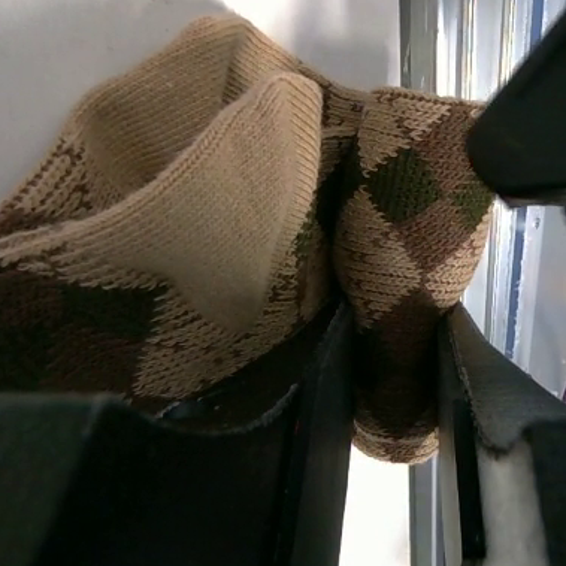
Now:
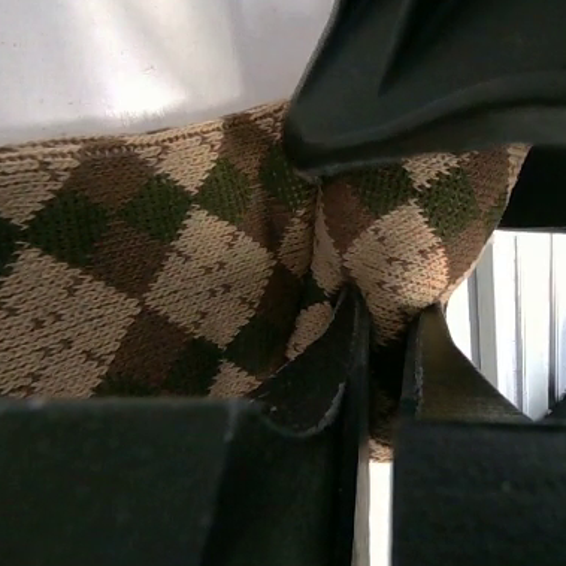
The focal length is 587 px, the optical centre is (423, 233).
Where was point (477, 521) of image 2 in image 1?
on the gripper
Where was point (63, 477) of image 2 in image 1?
on the gripper
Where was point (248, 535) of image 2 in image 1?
on the gripper
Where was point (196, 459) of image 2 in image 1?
on the gripper
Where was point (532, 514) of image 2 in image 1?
on the gripper
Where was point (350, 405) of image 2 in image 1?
on the gripper
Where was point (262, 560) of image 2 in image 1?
on the gripper
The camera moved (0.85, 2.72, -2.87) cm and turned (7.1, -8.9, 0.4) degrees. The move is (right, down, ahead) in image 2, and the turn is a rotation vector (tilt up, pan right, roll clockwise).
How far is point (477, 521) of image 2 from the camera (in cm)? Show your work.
Match in image 1: it moves with the camera, so can't triangulate
Depth ~ 3.0 cm
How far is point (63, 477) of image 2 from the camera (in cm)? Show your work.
Match in image 1: it moves with the camera, so can't triangulate
Depth ~ 3.1 cm
